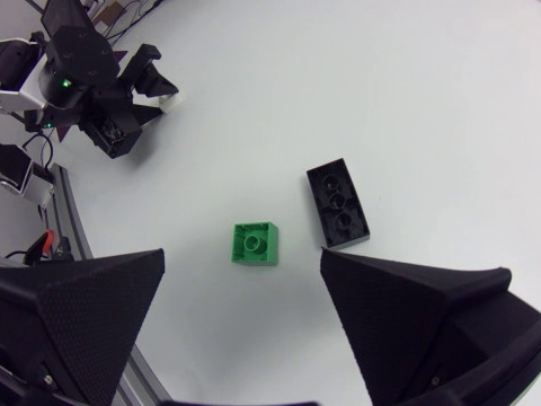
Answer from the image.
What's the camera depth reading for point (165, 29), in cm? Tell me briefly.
It's roughly 52.4 cm from the lens.

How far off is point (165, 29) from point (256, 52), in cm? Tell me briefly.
I'd say 41.0 cm.

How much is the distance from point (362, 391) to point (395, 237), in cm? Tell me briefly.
approx 12.0 cm

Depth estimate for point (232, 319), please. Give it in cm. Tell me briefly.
Around 20.0 cm.

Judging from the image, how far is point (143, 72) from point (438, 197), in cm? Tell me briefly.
About 32.2 cm apart.

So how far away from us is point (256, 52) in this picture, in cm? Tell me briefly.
Close to 31.7 cm.

